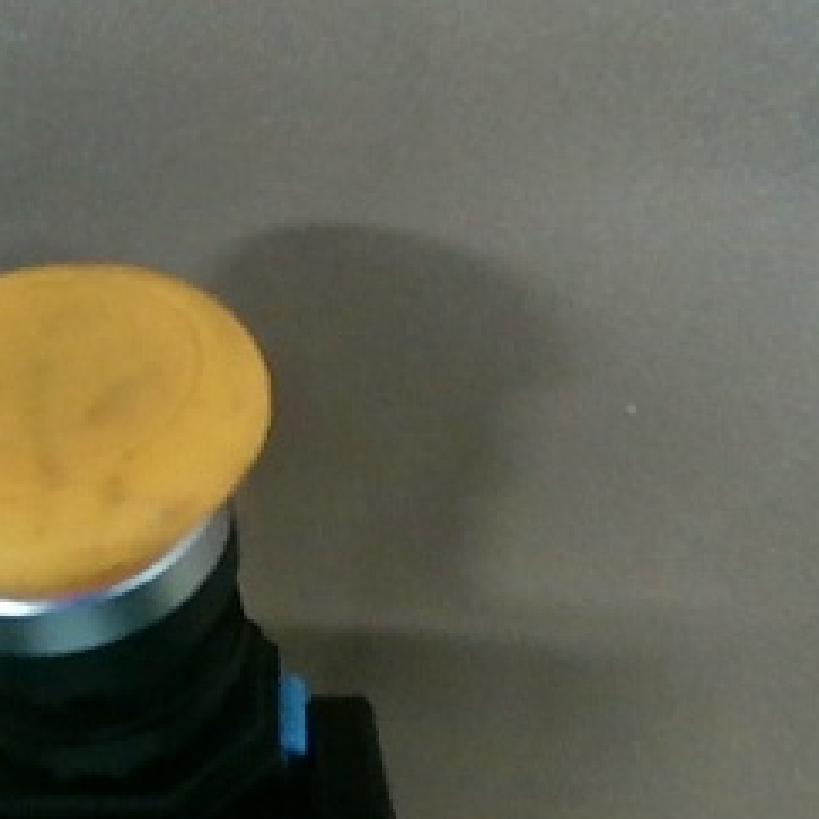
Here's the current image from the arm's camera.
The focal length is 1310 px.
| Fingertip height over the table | 0.7 inches |
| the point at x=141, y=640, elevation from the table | 2.2 inches |
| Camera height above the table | 5.9 inches |
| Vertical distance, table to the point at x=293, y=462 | 0.0 inches |
